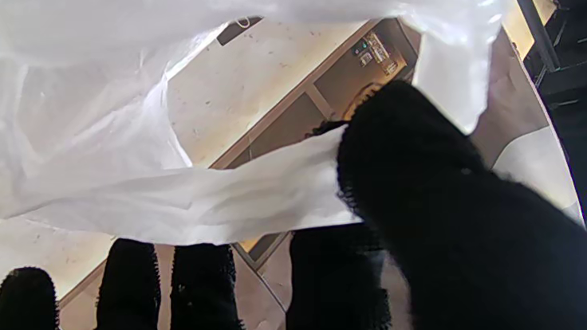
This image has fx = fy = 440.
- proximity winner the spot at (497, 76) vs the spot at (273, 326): The spot at (273, 326).
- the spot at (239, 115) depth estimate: 68 cm.
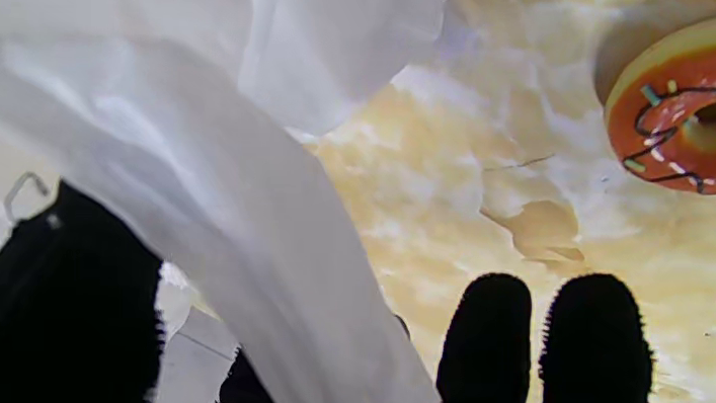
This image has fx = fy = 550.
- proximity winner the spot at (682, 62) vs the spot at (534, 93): The spot at (682, 62).
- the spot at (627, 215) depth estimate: 21 cm.
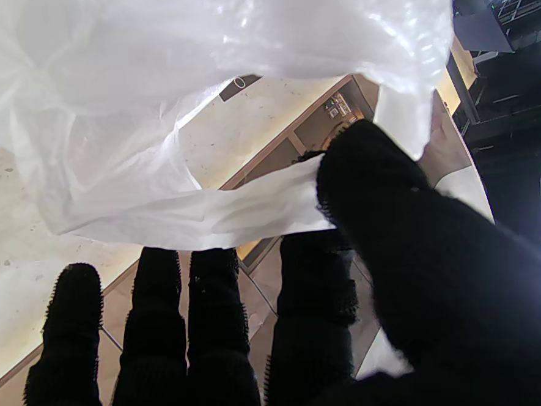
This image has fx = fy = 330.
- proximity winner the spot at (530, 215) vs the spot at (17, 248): The spot at (17, 248).
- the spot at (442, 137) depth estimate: 121 cm.
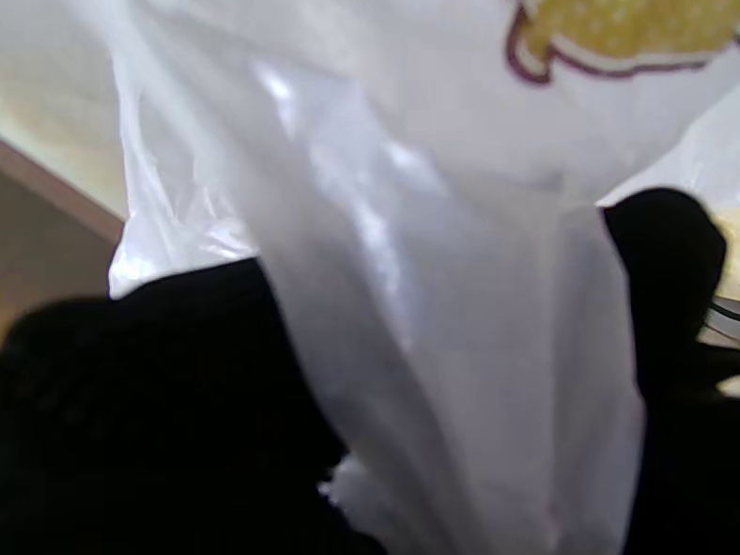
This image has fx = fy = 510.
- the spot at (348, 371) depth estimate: 7 cm.
